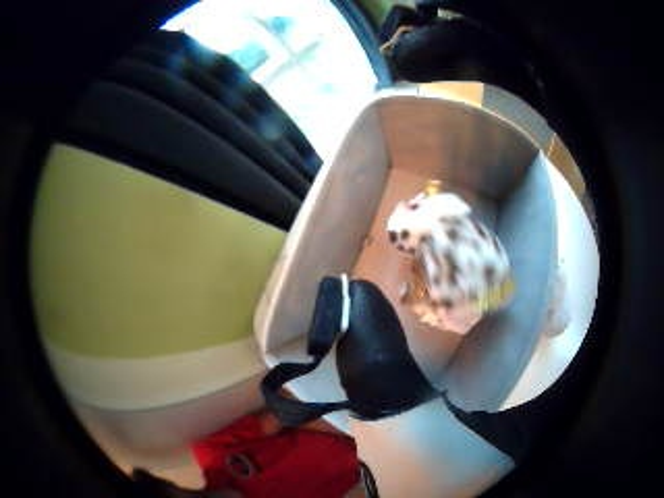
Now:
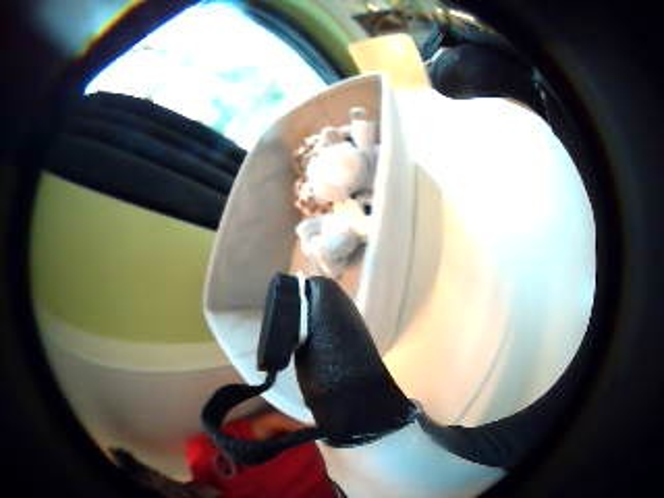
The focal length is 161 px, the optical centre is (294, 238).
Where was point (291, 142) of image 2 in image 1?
[380, 140]
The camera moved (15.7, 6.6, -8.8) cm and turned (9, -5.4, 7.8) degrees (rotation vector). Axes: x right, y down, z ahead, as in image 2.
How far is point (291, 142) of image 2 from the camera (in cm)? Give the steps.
Same point in image 1: (380, 140)
Lens distortion: too large to triangulate
Depth by eye ≈ 33.1 cm
